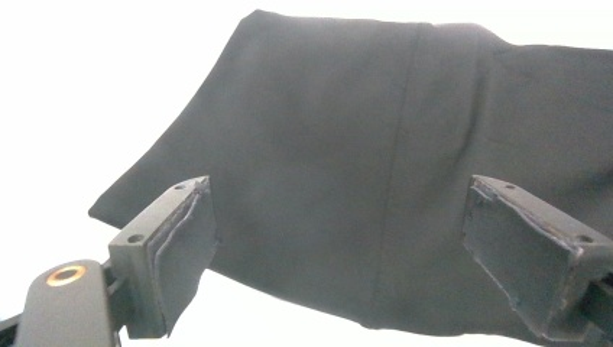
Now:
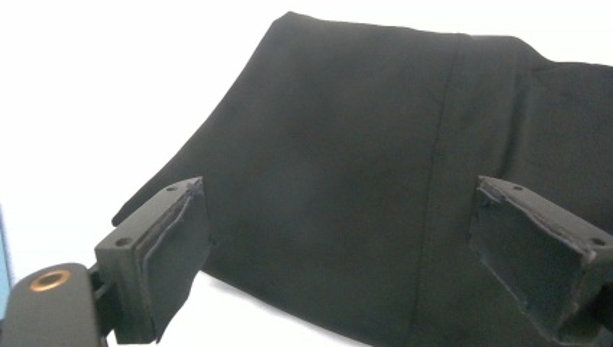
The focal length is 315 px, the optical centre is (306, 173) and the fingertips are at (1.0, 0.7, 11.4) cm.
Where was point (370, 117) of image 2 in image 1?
[336, 105]
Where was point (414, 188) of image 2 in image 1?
[377, 167]
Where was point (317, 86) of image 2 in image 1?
[284, 78]
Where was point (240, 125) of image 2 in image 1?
[213, 118]
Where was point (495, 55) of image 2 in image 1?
[456, 41]
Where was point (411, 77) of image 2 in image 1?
[374, 65]
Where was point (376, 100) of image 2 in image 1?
[341, 89]
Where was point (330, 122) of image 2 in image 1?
[298, 112]
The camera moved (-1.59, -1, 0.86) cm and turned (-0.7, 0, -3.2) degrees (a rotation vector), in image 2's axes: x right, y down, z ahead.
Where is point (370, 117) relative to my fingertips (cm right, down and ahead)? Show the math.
In image 1: (336, 105)
Lens distortion: small
Corrected for the turn = (336, 105) rotated by (0.7, 0, 3.2) degrees = (340, 103)
Disparity in x = 340 − 370 = -30 px
Pixels from centre = 340 − 306 = 34 px
Depth = (focal length × move right − pixels from centre × move ahead) / disparity = (315 × (-1.59) − 34 × 0.86) / (-30) = (-500.85 − 29.24) / (-30) = -530.09 / (-30) = 17.7 cm
Right of the camera = (x − centre x) × depth / focal length = (370 − 306) × 17.7 / 315 = 3.6 cm
Down from the camera = (y − centre y) × depth / focal length = (117 − 173) × 17.7 / 315 = -3.1 cm
From the fingertips = (right, down, depth) − fingertips = (3.6, -3.1, 17.7) − (1.0, 0.7, 11.4) = (2.6, -3.8, 6.3) cm
Between the fingers? no
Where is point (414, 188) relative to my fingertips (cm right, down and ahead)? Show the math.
In image 1: (377, 167)
Lens distortion: small
Corrected for the turn = (377, 167) rotated by (0.7, 0, 3.2) degrees = (377, 167)
Disparity in x = 377 − 414 = -37 px
Pixels from centre = 377 − 306 = 71 px
Depth = (focal length × move right − pixels from centre × move ahead) / disparity = (315 × (-1.59) − 71 × 0.86) / (-37) = (-500.85 − 61.06) / (-37) = -561.91 / (-37) = 15.2 cm
Right of the camera = (x − centre x) × depth / focal length = (414 − 306) × 15.2 / 315 = 5.2 cm
Down from the camera = (y − centre y) × depth / focal length = (188 − 173) × 15.2 / 315 = 0.7 cm
From the fingertips = (right, down, depth) − fingertips = (5.2, 0.7, 15.2) − (1.0, 0.7, 11.4) = (4.2, 0.0, 3.8) cm
Between the fingers? no
